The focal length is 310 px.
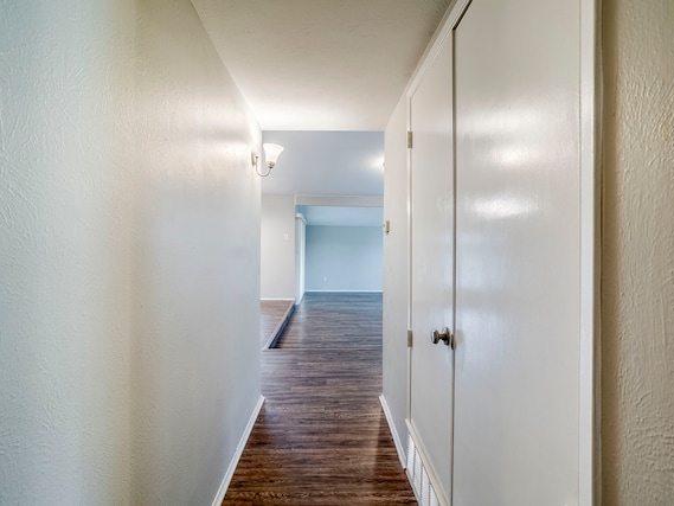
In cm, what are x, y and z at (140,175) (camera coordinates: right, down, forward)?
(-52, -21, 82)

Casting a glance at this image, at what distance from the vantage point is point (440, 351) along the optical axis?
1201 millimetres

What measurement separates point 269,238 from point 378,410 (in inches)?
187

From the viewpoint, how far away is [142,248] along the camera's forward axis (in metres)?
0.83

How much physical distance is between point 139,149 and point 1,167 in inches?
14.9

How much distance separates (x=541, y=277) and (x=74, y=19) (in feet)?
3.46

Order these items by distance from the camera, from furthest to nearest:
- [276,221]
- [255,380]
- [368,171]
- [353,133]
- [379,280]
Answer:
[379,280], [276,221], [368,171], [353,133], [255,380]

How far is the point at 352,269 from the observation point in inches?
358

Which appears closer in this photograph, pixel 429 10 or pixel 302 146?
pixel 429 10

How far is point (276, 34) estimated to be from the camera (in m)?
1.26

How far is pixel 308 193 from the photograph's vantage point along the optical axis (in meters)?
6.13

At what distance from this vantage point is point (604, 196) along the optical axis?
1.61 ft

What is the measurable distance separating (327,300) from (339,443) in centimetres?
560

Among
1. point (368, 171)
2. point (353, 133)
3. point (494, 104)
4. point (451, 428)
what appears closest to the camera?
point (494, 104)

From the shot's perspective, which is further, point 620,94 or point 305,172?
point 305,172

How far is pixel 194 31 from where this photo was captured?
1140mm

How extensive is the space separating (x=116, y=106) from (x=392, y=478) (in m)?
1.94

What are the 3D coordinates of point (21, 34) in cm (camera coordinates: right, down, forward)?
(-50, -35, 49)

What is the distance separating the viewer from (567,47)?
1.80 ft

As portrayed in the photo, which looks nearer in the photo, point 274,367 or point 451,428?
point 451,428

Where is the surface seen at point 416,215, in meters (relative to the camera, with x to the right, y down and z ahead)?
(0.40, -0.19, 1.52)

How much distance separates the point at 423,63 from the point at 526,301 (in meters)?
1.18

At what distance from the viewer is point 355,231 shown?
29.9 feet
